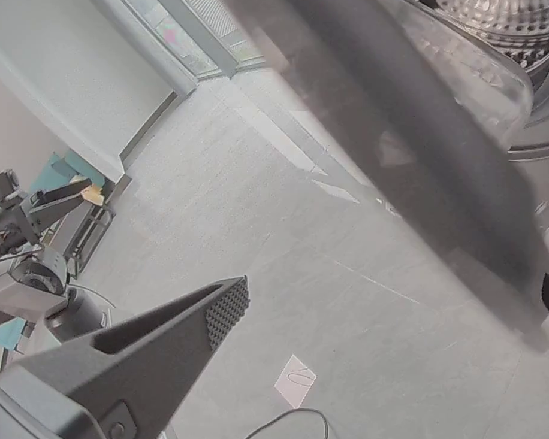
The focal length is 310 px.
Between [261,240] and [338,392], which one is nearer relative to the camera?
[338,392]

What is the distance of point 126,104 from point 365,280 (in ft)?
11.535

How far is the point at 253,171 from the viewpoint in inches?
56.14

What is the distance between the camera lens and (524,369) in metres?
0.414

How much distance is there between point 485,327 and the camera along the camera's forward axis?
1.624ft

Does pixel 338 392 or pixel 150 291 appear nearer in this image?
pixel 338 392

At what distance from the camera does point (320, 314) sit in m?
0.798

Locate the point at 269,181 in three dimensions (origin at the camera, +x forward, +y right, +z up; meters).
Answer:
(1.278, -0.022, 0.149)

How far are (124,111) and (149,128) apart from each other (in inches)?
13.94

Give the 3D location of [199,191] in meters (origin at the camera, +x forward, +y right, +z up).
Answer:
(1.733, -0.400, 0.134)

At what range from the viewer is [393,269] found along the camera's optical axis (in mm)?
699

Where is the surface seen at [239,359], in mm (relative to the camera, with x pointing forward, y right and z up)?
(928, -114, -398)

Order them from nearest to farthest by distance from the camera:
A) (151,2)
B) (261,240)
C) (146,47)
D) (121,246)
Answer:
(261,240)
(121,246)
(151,2)
(146,47)

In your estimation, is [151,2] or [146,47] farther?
[146,47]

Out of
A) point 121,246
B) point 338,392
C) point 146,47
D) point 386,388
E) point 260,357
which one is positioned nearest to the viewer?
point 386,388

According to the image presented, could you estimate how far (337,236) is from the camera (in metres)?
0.875

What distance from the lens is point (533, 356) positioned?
0.409 m

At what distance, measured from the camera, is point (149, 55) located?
3218mm

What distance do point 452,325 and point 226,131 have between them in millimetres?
1711

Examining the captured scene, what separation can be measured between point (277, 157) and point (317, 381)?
2.926 feet

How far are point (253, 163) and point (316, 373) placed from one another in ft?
3.192

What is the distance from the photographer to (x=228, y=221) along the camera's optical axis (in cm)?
134.9

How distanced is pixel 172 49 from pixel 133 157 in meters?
1.259
